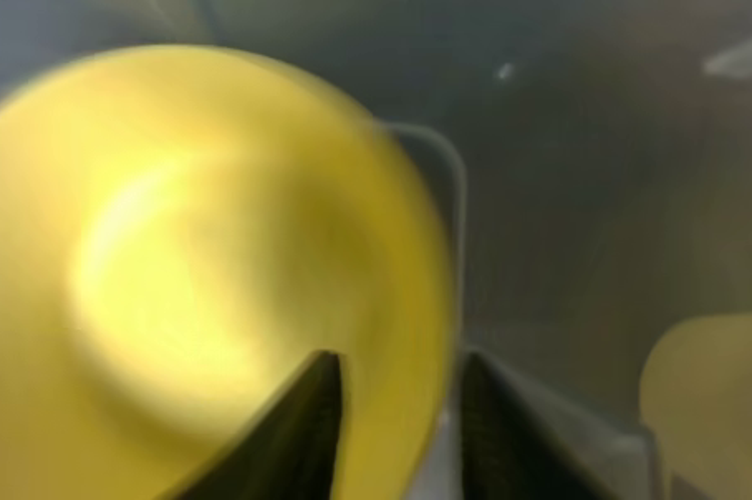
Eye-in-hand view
Q: Report the depth value at the bowl @ (153, 269). Measure in cm.
A: 12.8 cm
Q: Within 3 cm, is the end effector aimed at the bowl @ (153, 269)? (Y/N)
A: N
